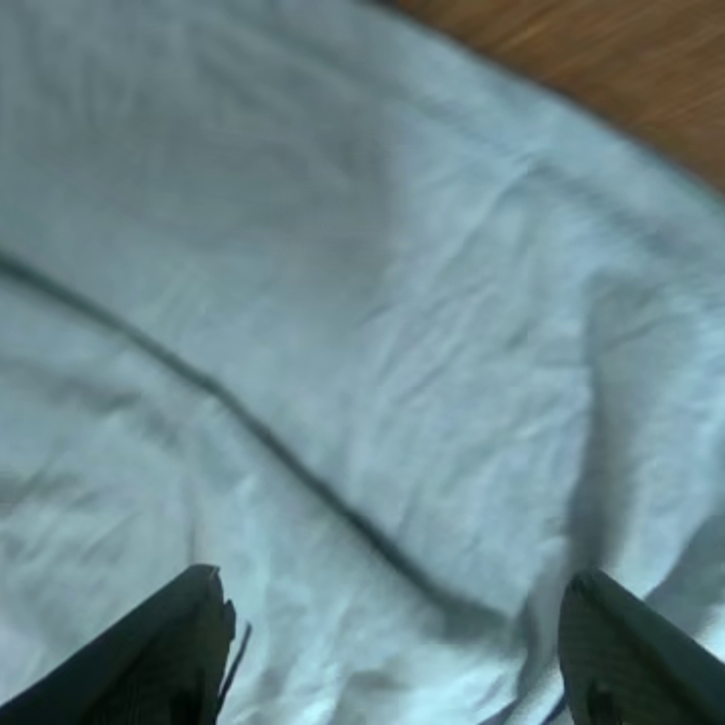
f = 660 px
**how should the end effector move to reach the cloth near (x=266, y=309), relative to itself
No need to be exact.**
Looks like 38 millimetres left, 4 millimetres up and 112 millimetres forward.

